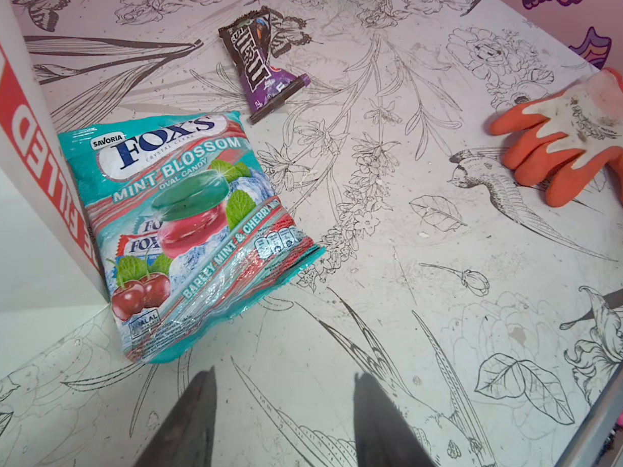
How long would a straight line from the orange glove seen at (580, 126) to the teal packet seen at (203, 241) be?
Roughly 39.9 cm in a straight line.
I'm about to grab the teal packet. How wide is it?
About 11.4 cm.
